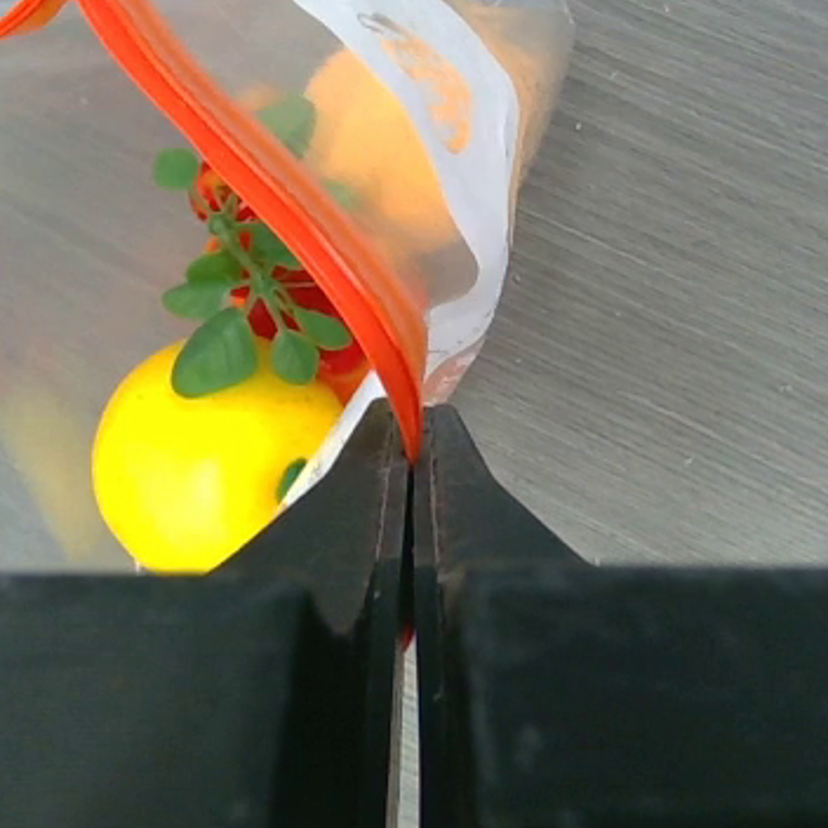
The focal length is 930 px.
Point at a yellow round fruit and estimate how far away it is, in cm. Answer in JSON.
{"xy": [189, 469], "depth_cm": 27.1}
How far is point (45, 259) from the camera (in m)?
0.433
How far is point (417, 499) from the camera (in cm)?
10.5
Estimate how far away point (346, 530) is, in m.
0.091
